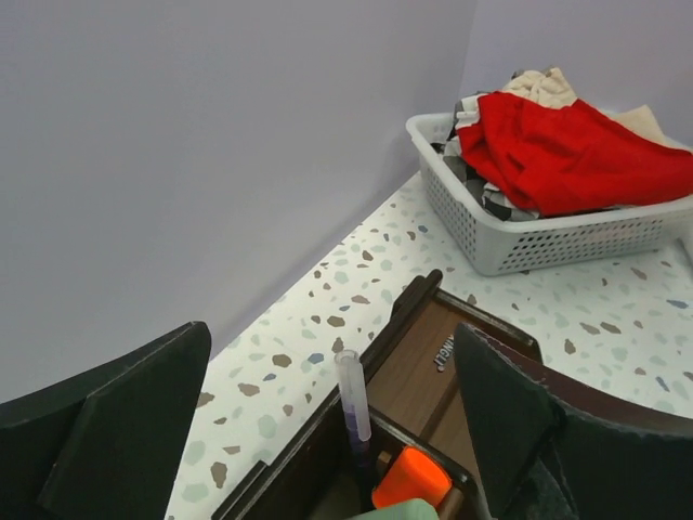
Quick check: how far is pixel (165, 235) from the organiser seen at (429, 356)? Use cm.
21.0 centimeters

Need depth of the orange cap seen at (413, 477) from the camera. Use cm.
19.1 centimeters

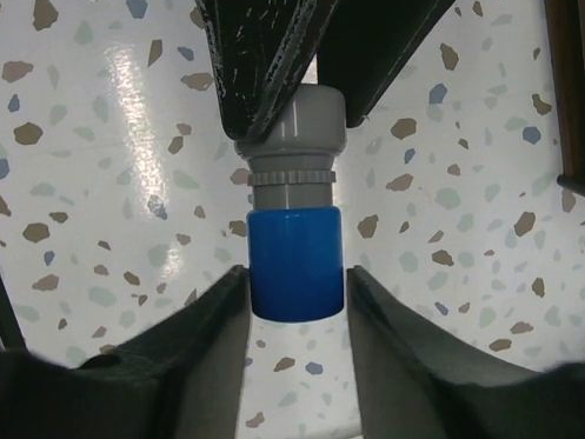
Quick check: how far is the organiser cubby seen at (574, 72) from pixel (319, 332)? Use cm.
26.8 centimeters

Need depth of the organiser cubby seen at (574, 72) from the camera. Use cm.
31.1 centimeters

